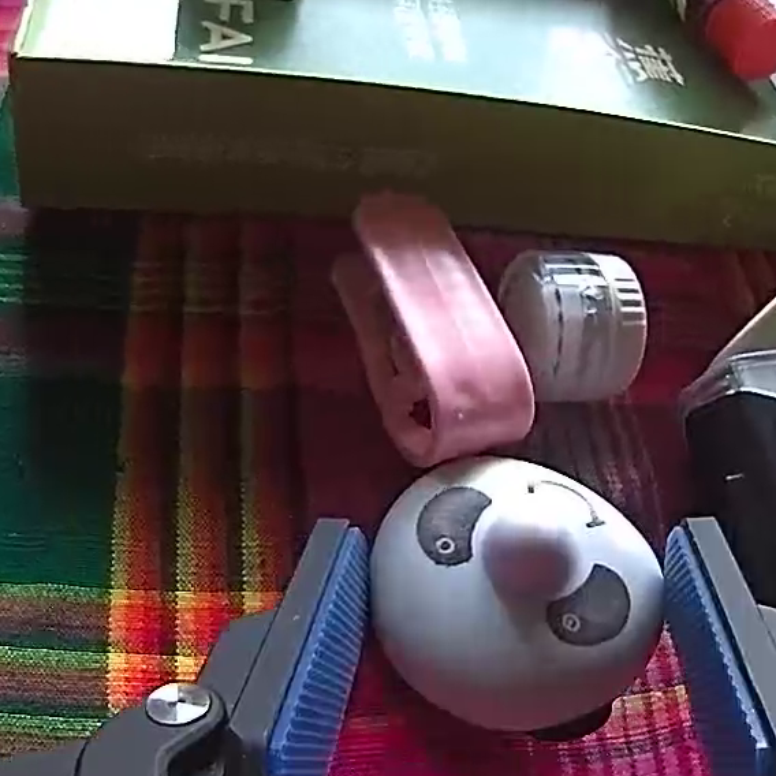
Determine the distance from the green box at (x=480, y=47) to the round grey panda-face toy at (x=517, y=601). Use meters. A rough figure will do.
0.16 m
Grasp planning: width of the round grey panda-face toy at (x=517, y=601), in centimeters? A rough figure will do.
4 cm
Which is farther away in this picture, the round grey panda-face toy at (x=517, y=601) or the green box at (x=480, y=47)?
the green box
